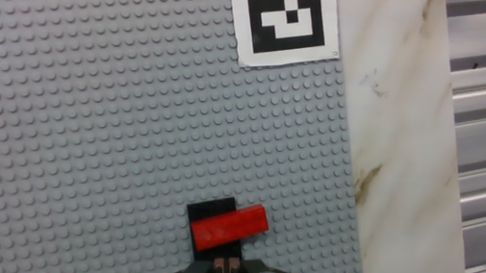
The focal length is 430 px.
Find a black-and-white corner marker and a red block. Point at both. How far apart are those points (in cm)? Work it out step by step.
Black-and-white corner marker: pixel (284, 7), depth ≈ 28.6 cm
Red block: pixel (228, 227), depth ≈ 27.8 cm
Gap across the image ≈ 14.8 cm
Depth gap = 28.6 - 27.8 = 0.8 cm
Total distance = √(gap across the image² + depth gap²) = √(14.8² + 0.8²) = 14.8 cm
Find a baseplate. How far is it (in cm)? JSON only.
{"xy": [102, 123], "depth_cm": 26.7}
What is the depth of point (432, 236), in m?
0.332
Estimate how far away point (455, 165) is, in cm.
33.1
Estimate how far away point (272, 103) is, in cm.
29.2
